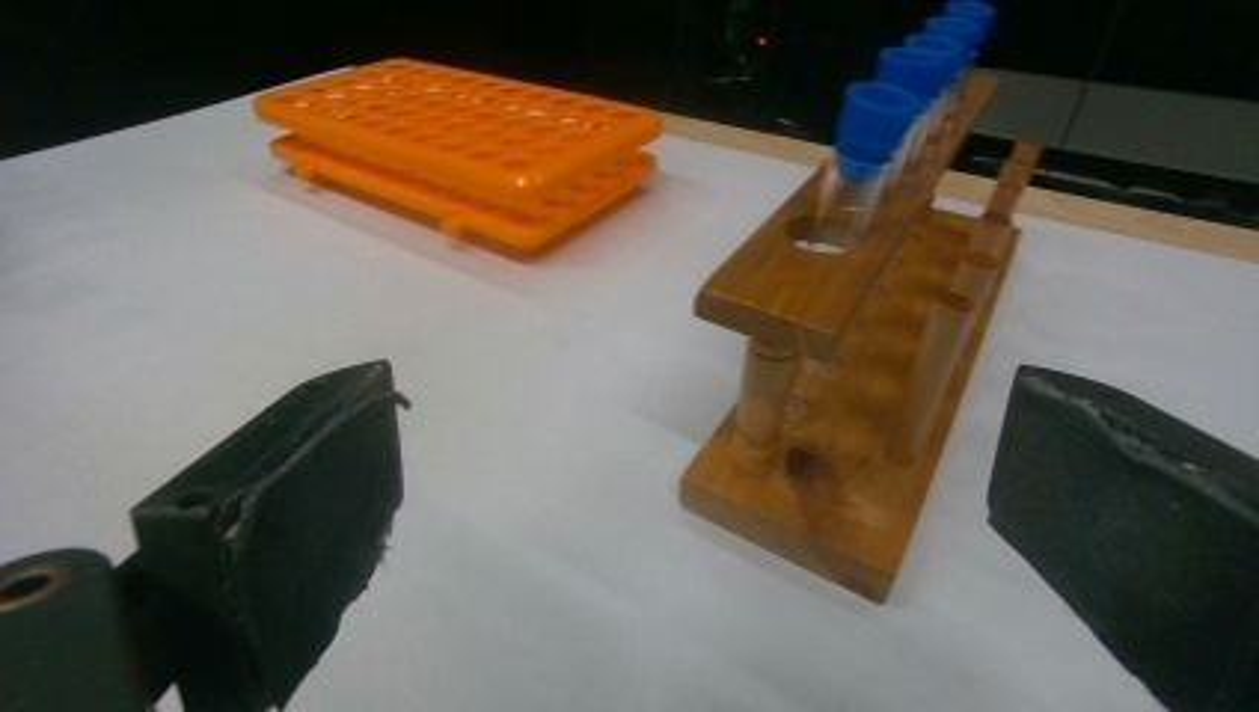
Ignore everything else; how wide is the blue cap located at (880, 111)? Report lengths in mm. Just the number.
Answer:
14
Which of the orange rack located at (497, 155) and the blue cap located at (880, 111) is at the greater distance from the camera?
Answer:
orange rack
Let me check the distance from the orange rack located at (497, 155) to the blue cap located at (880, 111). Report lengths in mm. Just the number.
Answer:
232
